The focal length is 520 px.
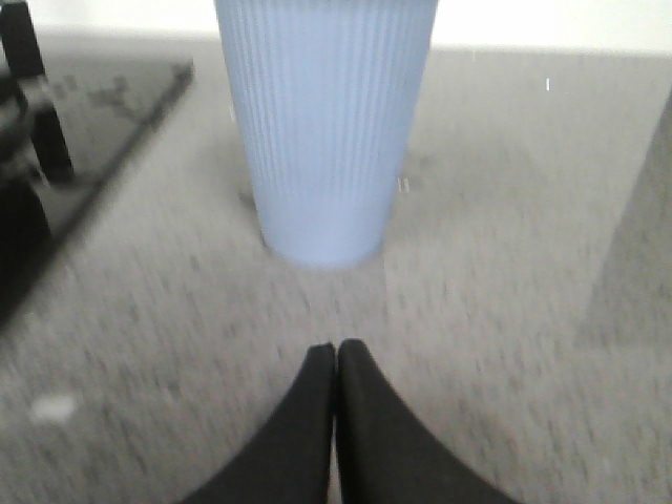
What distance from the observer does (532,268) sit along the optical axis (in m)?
0.24

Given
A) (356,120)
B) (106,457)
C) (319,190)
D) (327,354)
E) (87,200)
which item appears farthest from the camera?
(87,200)

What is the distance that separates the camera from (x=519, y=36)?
1.695ft

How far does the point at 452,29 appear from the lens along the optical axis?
1.680 feet

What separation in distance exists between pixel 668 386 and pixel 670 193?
6.44 inches

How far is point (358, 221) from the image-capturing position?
0.21 metres

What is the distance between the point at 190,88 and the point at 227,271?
0.23 m

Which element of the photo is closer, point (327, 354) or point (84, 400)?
point (327, 354)

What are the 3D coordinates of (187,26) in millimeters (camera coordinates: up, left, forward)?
(209, 143, 511)

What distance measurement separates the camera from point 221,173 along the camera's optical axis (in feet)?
0.96

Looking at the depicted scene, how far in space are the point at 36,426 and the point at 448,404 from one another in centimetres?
13.0

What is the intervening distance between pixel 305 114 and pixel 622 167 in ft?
0.80

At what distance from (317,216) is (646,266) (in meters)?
0.16

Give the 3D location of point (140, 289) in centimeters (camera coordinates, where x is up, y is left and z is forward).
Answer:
(-2.0, 7.8, 21.0)

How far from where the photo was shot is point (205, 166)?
11.74 inches

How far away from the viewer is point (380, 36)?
0.16 meters

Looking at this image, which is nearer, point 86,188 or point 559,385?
point 559,385

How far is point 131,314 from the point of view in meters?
0.20

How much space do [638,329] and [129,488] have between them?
193 mm

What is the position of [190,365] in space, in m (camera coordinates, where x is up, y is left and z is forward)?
(-0.044, 0.049, 0.180)

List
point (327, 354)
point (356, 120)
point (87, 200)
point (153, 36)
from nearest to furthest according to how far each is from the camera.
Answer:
1. point (327, 354)
2. point (356, 120)
3. point (87, 200)
4. point (153, 36)

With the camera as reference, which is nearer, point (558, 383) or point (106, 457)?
point (106, 457)

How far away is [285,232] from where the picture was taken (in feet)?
0.72
